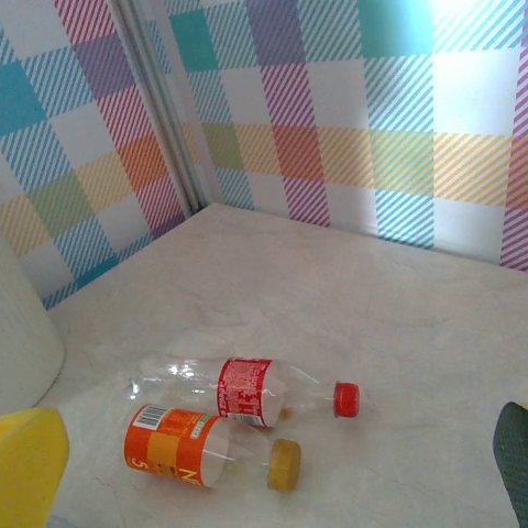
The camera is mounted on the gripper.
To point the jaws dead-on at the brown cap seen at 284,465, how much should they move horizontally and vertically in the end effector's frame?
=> Right by 6 millimeters, down by 222 millimeters.
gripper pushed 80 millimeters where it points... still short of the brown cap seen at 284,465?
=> Yes.
